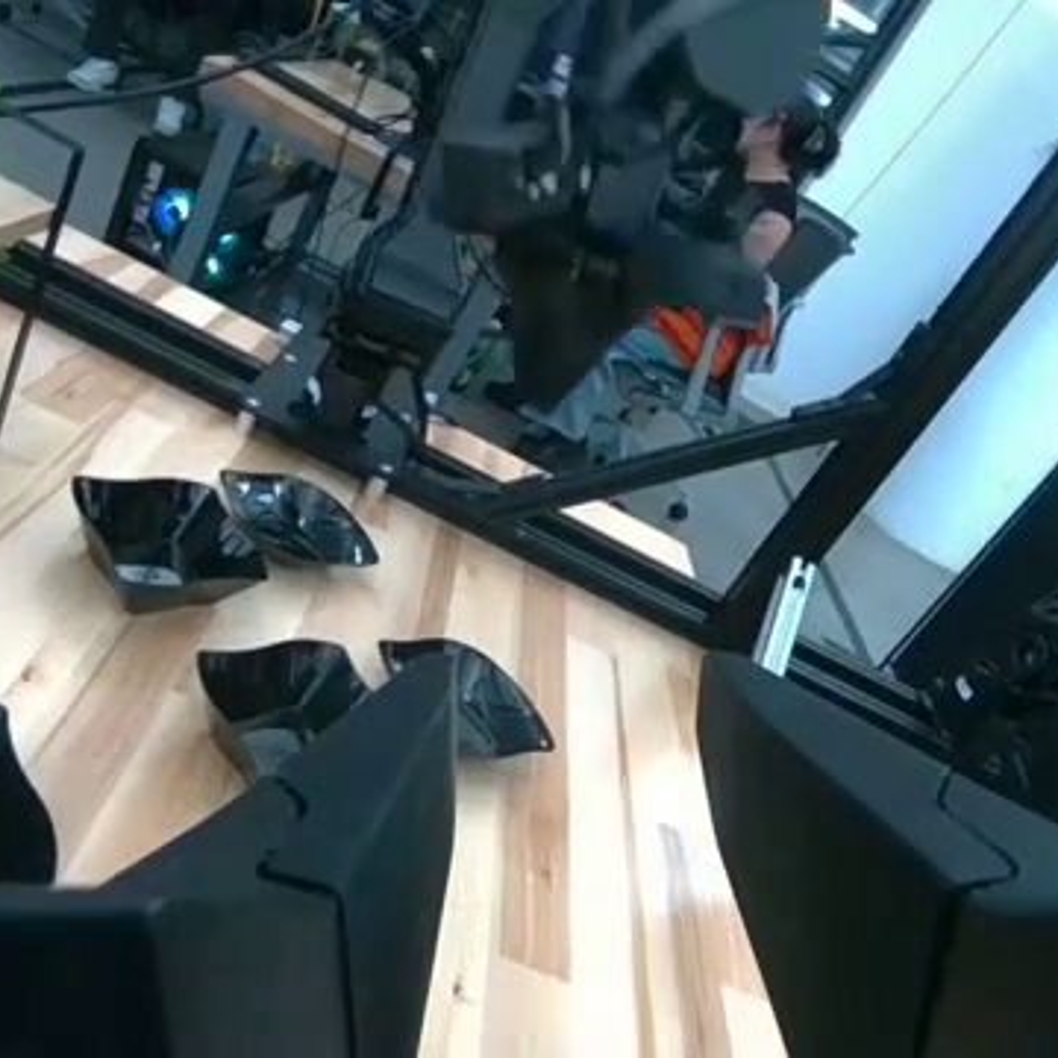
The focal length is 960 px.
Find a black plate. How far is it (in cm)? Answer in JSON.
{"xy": [168, 545], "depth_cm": 53.1}
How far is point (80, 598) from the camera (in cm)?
48.2
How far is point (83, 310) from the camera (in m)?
0.706
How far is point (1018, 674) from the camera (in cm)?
78.0
